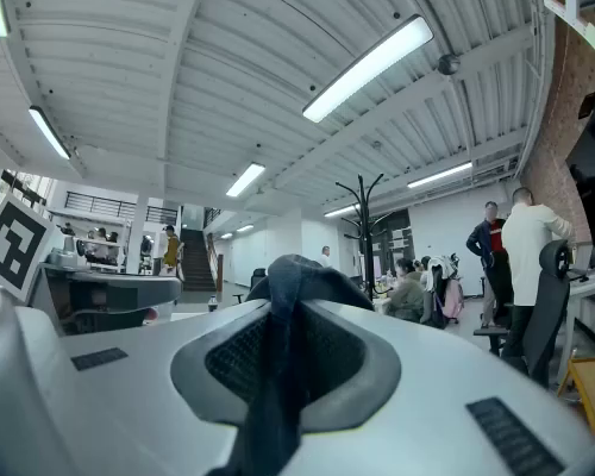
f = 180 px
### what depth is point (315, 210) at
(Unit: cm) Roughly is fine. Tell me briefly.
About 473 cm from the camera.

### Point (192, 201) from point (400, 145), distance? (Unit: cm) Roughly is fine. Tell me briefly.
Roughly 444 cm in a straight line.

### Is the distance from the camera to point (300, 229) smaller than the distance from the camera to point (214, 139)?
No

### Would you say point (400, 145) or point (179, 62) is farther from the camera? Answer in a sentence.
I'd go with point (400, 145).

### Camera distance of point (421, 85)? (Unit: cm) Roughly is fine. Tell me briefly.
120 cm.

